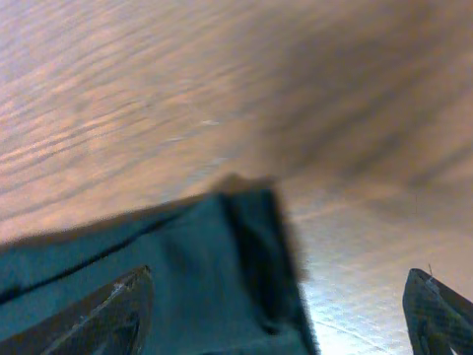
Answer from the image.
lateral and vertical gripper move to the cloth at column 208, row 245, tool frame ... 4cm to the left / 4cm down
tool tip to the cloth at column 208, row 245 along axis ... 7cm
